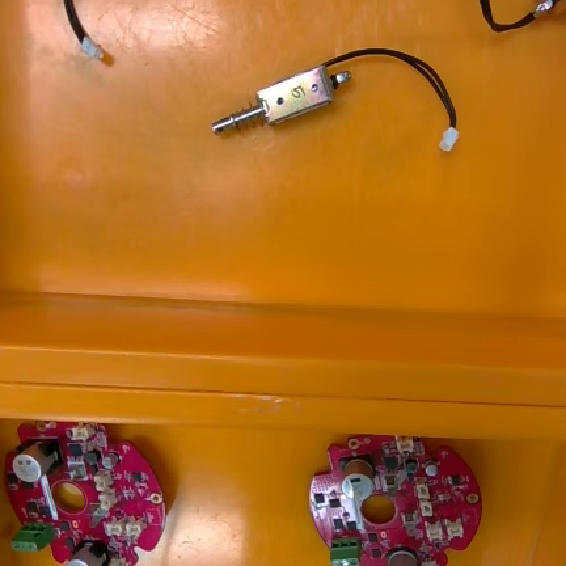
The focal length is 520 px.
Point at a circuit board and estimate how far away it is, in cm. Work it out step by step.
Pixel: (367, 501)
Edges: (311, 505), (481, 505)
Size in the image = 481 − 311 = 170 px
Actual size ≈ 9.1 cm
Distance from the camera = focal length × actual size / size in the image = 520 × 9.1 / 170 = 27.8 cm
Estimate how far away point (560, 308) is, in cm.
25.5
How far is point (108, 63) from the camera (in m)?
0.218
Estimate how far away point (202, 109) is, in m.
0.224
